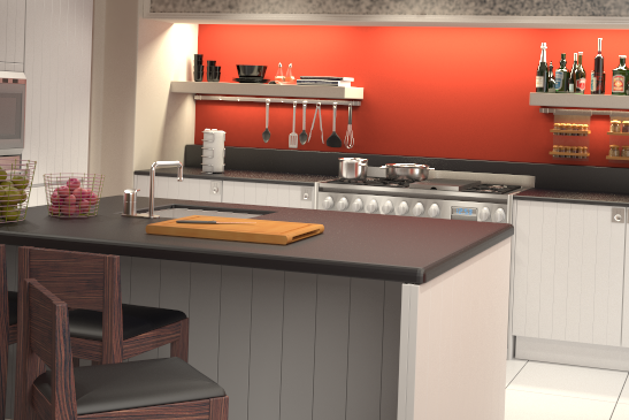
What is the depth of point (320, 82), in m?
7.256
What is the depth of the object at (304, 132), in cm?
750.7
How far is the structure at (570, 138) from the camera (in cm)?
685.2
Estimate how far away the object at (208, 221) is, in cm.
390.0
